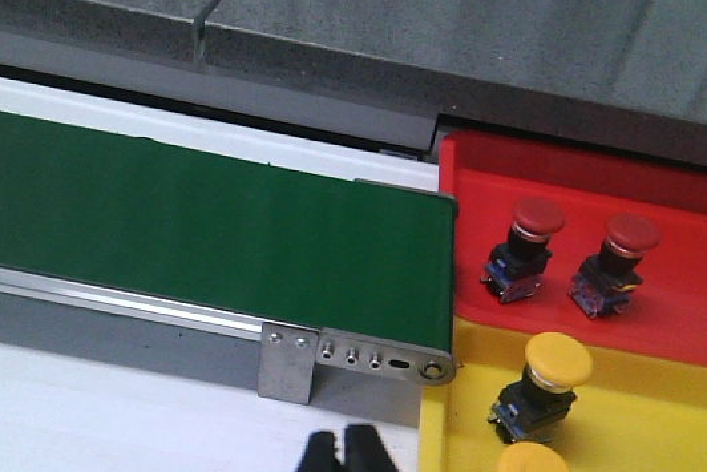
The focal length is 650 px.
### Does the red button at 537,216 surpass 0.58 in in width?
Yes.

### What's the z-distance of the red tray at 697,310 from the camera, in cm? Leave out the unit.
52.6

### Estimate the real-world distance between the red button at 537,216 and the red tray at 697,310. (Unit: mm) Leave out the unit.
174

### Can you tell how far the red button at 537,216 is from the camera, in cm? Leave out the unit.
45.9

